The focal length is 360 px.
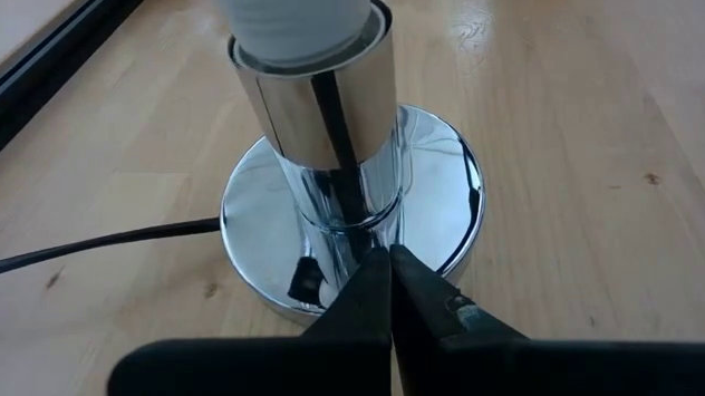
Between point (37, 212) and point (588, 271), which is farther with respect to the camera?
point (37, 212)

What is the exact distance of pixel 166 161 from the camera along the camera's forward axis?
0.171 metres

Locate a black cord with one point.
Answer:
[97,243]

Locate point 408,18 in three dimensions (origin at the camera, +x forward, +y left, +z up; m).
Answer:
(0.218, -0.034, 0.108)

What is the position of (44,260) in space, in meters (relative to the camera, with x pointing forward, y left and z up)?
(0.145, 0.124, -0.025)

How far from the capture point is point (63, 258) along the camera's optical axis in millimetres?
146

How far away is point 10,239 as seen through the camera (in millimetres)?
155

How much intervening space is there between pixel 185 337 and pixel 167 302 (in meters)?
0.015

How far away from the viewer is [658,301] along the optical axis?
0.107 metres

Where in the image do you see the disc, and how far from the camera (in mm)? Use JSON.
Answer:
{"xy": [444, 189], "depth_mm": 136}

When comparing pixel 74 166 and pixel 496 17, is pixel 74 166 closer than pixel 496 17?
Yes

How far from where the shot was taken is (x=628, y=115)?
15.1cm

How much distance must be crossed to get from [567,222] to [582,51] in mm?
105

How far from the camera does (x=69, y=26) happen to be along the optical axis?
0.862 feet

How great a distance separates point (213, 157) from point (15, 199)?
9.5cm

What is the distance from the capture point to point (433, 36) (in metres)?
0.202

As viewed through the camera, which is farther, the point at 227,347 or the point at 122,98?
the point at 122,98

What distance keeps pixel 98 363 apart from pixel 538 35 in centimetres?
24.2

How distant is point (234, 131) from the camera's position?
17.8 centimetres
